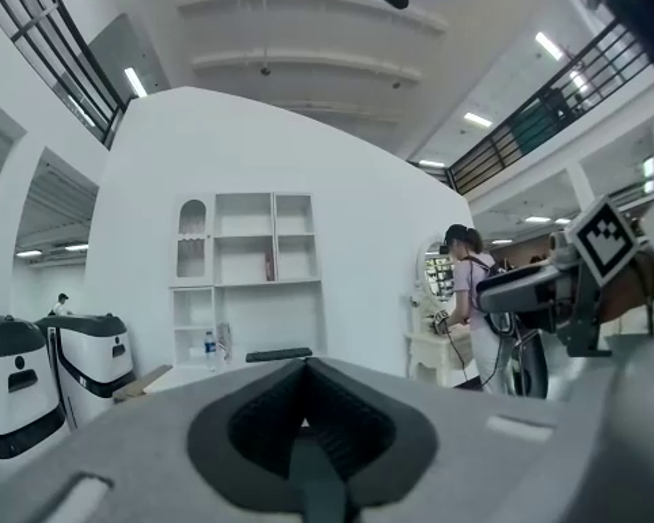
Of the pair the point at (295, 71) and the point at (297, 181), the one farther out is the point at (295, 71).
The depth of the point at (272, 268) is 4.4 feet.
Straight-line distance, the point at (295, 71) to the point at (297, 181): 11.9 feet.
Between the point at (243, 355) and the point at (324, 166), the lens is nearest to the point at (243, 355).
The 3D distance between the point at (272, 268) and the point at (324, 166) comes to 3.8 feet.
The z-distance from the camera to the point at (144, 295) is 4.1 feet.
